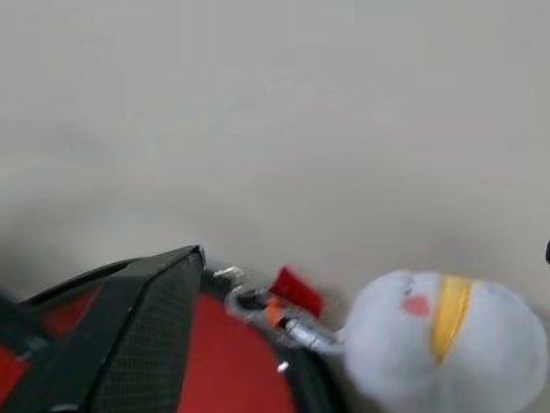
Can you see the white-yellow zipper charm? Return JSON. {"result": true}
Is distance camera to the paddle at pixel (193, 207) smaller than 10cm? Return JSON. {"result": null}
